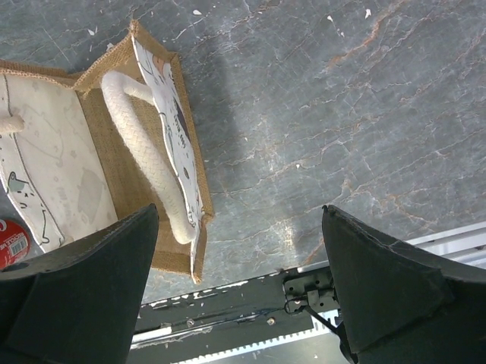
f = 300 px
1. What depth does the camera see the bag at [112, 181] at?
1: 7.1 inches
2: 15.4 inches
2
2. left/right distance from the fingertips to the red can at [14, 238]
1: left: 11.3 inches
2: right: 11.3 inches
1
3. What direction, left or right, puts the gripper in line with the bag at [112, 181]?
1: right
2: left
2
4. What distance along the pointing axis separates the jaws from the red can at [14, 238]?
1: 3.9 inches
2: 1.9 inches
1
